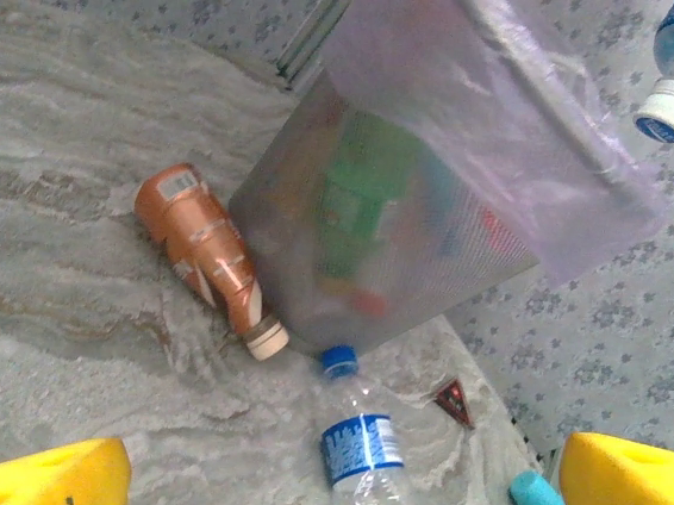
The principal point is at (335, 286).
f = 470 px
Determine the vector, in m, from the camera's origin to the orange-brown bottle, with components along x right, y down, z forward. [-0.116, -0.058, 0.344]
Find the blue label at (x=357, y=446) in the camera frame (x right, y down, z forward) and report its coordinates in m. [0.017, 0.119, 0.348]
